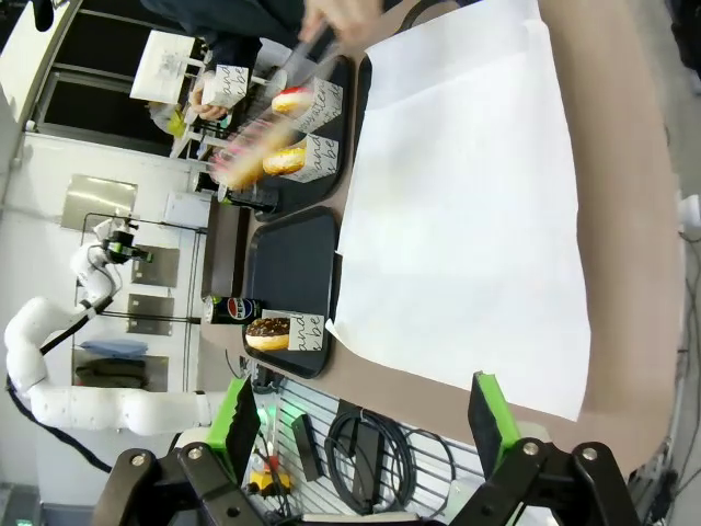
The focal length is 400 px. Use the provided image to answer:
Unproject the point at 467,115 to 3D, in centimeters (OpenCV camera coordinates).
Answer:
(12.5, -16.4, 37.5)

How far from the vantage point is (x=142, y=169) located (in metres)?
3.064

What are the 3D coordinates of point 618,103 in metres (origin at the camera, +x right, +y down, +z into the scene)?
(0.223, -0.140, 0.250)

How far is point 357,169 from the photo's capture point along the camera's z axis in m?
0.509

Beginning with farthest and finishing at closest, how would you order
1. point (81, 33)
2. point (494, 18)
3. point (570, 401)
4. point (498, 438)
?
point (81, 33)
point (494, 18)
point (570, 401)
point (498, 438)

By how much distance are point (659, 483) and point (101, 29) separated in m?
4.490

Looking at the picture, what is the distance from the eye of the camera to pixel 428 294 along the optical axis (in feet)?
1.311

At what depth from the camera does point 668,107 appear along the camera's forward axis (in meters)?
0.222

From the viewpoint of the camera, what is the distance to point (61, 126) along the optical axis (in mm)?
2713

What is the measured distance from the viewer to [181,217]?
3.081 metres

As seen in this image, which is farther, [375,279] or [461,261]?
[375,279]

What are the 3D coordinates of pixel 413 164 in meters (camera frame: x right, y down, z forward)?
(0.077, -0.124, 0.431)

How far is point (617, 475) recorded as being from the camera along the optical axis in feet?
0.235

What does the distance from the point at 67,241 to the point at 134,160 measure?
90.4 cm

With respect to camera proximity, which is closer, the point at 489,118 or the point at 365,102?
the point at 489,118

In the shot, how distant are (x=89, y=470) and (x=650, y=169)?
152.62 inches

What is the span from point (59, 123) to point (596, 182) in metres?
3.847

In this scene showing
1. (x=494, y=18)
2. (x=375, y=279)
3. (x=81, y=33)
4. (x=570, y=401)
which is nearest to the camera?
(x=570, y=401)

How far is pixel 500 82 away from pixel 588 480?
369 mm

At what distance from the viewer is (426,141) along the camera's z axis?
419mm

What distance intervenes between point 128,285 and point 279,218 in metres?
2.798

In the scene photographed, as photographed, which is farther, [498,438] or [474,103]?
[474,103]

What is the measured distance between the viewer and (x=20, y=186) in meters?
2.542
